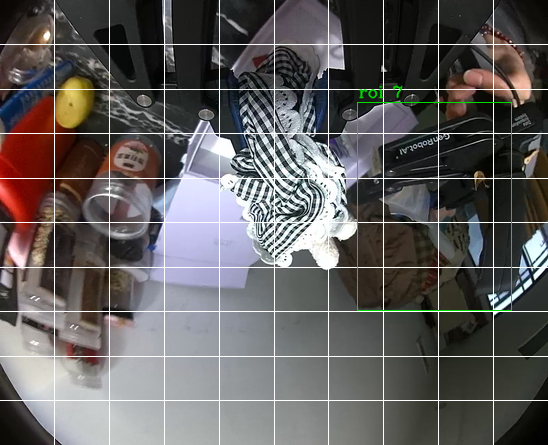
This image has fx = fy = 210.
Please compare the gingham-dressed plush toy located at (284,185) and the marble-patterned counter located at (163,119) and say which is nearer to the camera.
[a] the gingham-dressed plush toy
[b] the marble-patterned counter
a
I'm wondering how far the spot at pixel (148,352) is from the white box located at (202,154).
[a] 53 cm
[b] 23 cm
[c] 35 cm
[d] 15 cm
c
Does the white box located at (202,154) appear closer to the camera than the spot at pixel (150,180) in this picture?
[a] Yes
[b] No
b
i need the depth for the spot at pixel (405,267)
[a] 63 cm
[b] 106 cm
a
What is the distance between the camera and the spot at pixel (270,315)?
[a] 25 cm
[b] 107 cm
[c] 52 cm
c
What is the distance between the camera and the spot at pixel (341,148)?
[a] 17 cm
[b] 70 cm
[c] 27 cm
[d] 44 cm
c
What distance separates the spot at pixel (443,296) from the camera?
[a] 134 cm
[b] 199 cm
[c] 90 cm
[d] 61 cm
b
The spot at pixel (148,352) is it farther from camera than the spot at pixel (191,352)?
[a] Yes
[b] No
b
